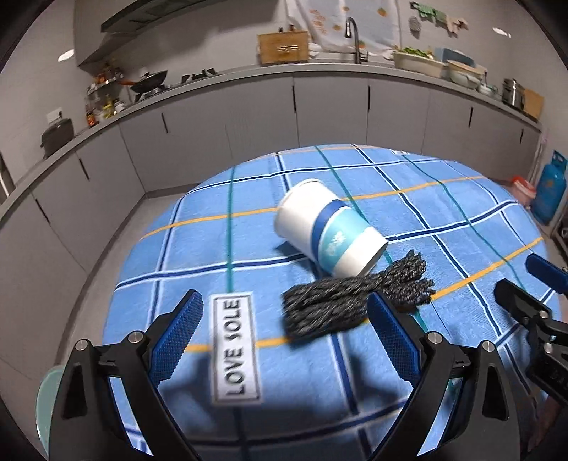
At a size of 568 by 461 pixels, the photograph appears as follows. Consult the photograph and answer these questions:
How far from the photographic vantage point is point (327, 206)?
174 millimetres

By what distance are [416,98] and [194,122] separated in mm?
1378

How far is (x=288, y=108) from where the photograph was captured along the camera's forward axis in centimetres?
109.8

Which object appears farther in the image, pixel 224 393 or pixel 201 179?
pixel 201 179

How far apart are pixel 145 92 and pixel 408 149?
1.924m

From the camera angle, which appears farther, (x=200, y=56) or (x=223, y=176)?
(x=200, y=56)

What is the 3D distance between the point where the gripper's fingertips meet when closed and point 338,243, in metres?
0.058

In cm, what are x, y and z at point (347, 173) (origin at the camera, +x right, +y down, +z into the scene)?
(9.7, -9.3, 32.3)

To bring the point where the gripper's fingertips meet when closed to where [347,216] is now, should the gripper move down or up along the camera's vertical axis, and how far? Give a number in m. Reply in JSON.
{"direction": "up", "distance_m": 0.048}

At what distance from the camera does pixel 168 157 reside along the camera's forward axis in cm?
130.6

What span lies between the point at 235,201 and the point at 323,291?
0.626 ft

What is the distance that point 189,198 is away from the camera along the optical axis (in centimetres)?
29.6

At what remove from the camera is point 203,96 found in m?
1.033

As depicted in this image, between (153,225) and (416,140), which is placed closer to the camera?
(153,225)

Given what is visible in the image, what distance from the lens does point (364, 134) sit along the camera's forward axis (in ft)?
3.870

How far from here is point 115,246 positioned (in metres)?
1.172

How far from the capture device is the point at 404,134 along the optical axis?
1.145 metres

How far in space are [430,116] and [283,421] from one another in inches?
62.13

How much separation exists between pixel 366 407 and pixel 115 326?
235 millimetres

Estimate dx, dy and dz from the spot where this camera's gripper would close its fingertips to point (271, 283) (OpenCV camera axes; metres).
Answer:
(-0.012, 0.010, 0.063)

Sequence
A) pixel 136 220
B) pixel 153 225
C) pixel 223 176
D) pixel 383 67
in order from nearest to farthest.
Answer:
1. pixel 153 225
2. pixel 223 176
3. pixel 383 67
4. pixel 136 220

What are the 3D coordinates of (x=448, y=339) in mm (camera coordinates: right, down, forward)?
(138, 89, 130)

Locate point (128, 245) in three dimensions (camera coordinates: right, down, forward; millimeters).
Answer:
(-1021, 78, 1175)

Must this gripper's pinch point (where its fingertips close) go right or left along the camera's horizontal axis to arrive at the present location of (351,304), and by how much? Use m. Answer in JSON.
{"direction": "right", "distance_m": 0.043}

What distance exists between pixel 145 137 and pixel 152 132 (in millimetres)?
72

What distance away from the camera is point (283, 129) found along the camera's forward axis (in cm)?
119.2

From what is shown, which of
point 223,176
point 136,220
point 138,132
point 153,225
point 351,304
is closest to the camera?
point 351,304
